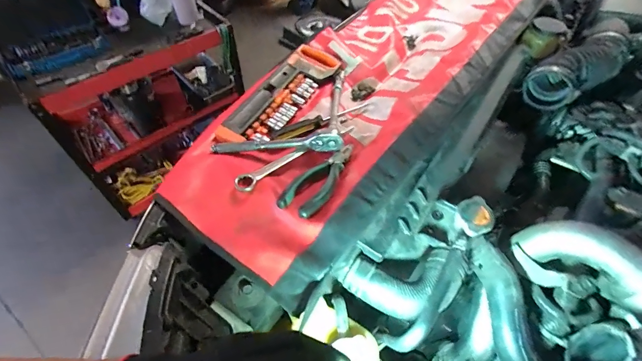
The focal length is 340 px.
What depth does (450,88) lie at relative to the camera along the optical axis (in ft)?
1.846

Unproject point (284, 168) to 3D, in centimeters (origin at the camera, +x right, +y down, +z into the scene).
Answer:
(-5.4, -1.8, 49.3)

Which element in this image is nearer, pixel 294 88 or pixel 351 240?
pixel 351 240

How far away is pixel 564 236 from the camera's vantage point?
1.408 feet

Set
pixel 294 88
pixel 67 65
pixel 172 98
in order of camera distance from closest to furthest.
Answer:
pixel 294 88, pixel 67 65, pixel 172 98

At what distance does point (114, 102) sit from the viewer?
1.436m

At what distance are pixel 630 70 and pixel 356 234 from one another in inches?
30.53

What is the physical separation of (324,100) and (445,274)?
0.353 metres

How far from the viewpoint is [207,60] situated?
1.410 m

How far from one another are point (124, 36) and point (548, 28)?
1.401 meters

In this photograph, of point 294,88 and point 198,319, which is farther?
point 294,88

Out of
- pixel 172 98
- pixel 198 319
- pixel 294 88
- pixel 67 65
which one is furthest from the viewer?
pixel 172 98

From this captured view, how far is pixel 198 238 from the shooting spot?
430 millimetres

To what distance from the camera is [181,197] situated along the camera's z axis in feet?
1.508

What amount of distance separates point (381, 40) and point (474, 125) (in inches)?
11.79

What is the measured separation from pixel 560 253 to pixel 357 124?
1.095ft

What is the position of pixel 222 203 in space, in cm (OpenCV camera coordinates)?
(-13.4, 3.1, 45.8)

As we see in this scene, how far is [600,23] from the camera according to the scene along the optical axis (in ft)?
2.519

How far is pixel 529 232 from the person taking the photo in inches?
17.93

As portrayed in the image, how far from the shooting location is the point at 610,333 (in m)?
0.353

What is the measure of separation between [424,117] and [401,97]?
67mm

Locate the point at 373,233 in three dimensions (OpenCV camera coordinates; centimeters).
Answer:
(6.3, 6.3, 40.5)
